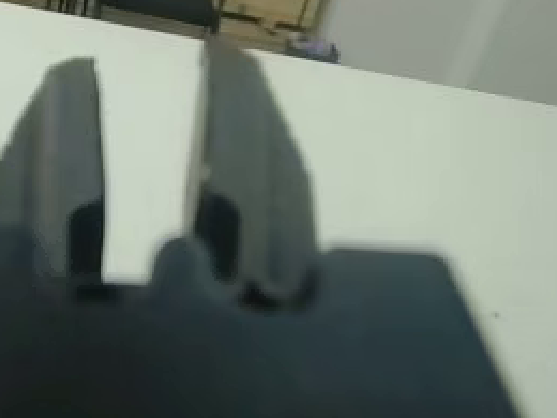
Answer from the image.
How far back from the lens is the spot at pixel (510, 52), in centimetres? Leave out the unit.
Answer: 279.9
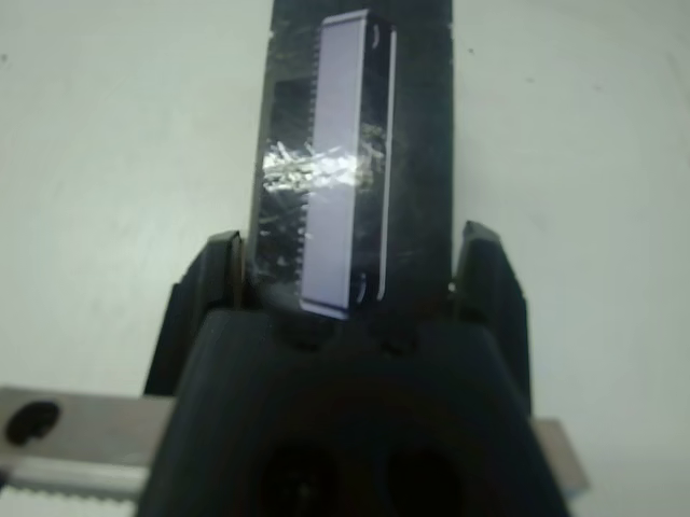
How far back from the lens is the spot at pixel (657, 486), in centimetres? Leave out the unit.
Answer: 10.4
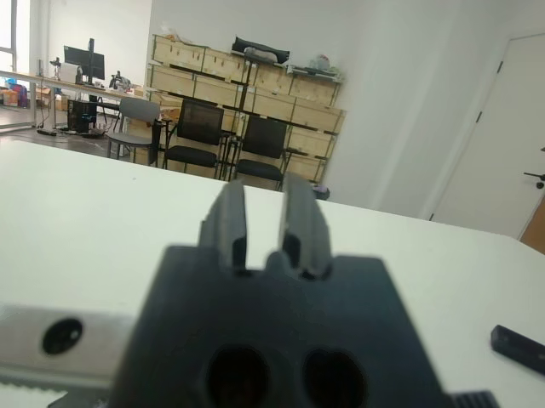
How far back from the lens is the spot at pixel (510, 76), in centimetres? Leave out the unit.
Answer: 186.2
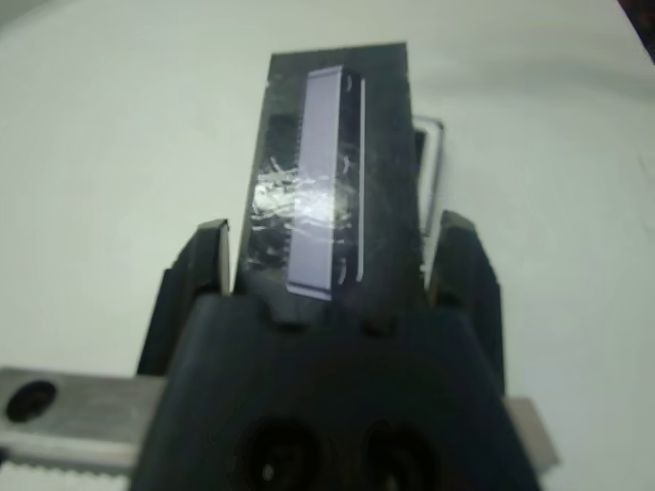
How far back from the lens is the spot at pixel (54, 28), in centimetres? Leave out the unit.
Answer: 32.4
